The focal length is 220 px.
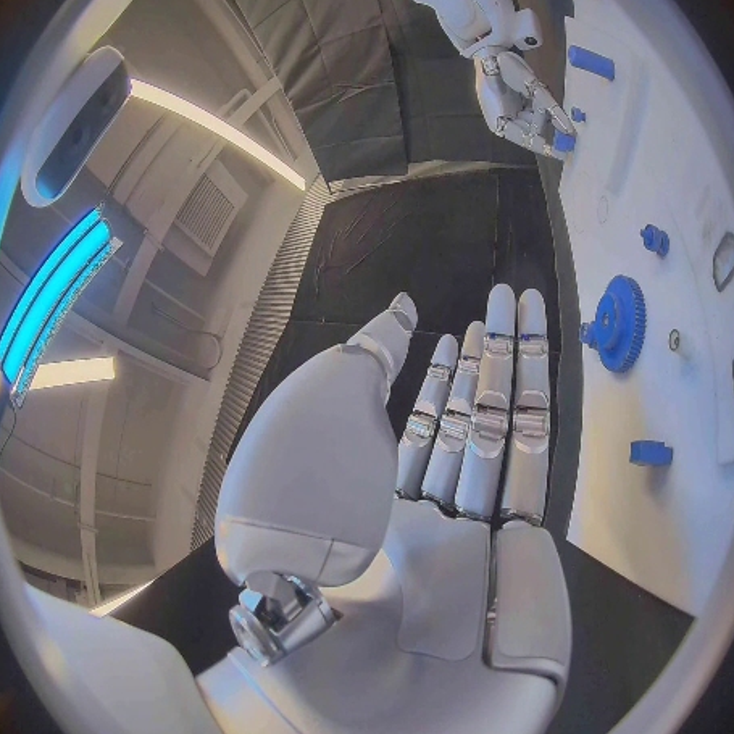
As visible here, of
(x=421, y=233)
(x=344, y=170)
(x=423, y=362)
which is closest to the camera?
(x=423, y=362)

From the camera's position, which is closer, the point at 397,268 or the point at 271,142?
the point at 397,268

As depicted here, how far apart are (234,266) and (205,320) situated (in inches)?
17.85

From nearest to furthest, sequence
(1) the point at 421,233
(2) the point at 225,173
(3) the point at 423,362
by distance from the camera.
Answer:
(3) the point at 423,362, (1) the point at 421,233, (2) the point at 225,173

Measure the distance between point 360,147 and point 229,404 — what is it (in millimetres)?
1610

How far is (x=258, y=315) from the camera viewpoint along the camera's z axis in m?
1.53

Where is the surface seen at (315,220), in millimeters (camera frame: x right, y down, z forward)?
(-400, -904, 1517)

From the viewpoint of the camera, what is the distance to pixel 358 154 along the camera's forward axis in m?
1.08

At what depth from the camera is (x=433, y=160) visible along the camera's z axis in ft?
3.36

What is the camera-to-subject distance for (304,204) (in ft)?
5.77

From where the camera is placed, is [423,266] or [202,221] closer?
[423,266]

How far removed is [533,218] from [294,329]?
49.01 inches

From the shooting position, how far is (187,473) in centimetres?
132.9

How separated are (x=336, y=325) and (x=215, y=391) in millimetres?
1207

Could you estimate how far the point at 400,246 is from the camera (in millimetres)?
958

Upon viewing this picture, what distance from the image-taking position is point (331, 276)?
1157 mm

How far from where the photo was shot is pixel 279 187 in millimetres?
1908

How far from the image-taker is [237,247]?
66.79 inches

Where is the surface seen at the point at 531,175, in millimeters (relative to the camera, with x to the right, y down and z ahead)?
(769, -738, 705)

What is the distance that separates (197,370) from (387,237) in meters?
1.65

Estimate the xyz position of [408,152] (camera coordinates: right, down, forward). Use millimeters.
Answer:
(235, -1003, 1030)

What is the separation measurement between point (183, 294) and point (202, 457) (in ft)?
3.55

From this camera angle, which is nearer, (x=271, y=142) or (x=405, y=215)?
(x=405, y=215)
